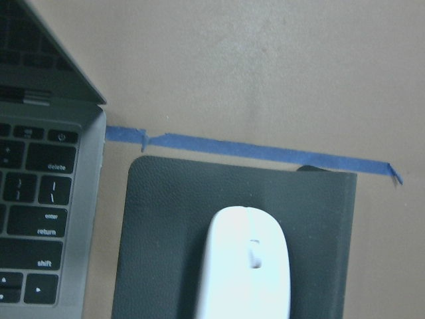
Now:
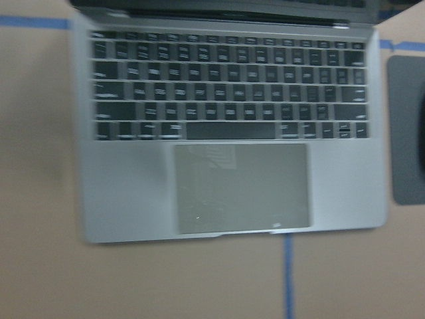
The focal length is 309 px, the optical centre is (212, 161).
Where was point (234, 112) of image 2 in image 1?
out of view
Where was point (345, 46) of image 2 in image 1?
[38, 134]
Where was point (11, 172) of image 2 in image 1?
out of view
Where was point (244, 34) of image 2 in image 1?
out of view
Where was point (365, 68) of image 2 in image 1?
[70, 175]
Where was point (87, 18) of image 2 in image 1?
out of view
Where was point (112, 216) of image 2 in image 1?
out of view
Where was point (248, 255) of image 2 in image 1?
out of view
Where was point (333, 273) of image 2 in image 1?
out of view
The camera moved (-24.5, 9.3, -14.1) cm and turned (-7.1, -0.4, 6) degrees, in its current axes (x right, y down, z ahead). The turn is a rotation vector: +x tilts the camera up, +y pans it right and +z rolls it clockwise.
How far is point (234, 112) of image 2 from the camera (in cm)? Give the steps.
Same point in image 1: out of view, so can't triangulate
Depth by eye ~ 30.7 cm
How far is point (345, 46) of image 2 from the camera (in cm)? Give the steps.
Same point in image 1: (38, 134)
Lens distortion: small
Corrected for the turn = (38, 134) rotated by (7.1, 0.4, -6) degrees = (34, 114)
Disparity in x = 34 - 345 = -311 px
Pixels from centre = 34 - 212 = -178 px
Depth = (focal length * move right - pixels from centre * move ahead) / disparity = (309 * (-24.5) - (-178) * (-14.1)) / (-311) = (-7570.5 - 2509.8) / (-311) = -10080.3 / (-311) = 32.4 cm
